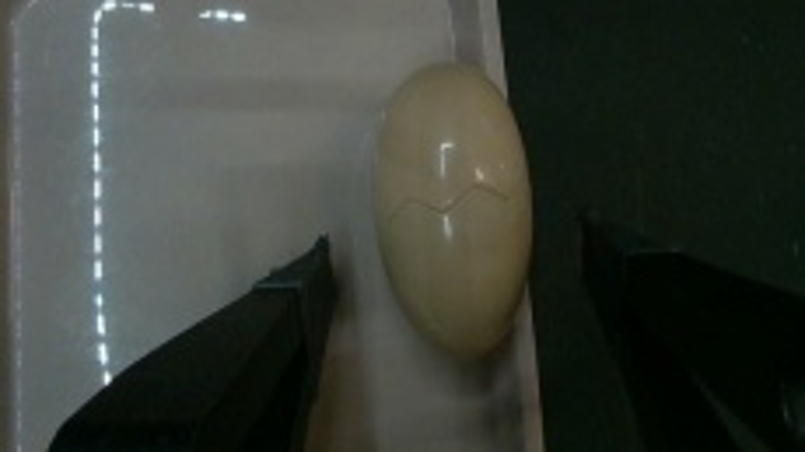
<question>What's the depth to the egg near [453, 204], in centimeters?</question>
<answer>15 centimeters</answer>
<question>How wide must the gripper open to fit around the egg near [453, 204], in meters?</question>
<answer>0.04 meters</answer>
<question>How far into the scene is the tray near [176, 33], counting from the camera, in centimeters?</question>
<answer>17 centimeters</answer>
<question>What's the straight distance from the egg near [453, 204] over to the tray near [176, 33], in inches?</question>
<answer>4 inches</answer>
